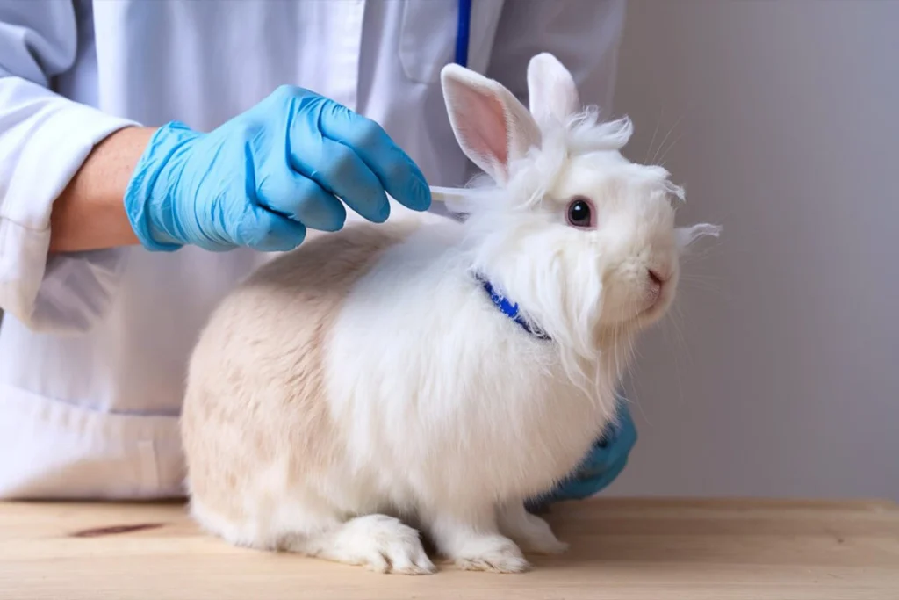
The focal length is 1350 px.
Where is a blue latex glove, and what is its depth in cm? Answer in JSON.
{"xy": [267, 176], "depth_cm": 76.3}
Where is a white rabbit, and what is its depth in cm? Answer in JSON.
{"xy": [434, 352], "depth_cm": 74.2}
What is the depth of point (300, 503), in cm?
78.8
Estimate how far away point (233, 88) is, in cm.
93.1
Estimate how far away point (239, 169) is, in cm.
76.8
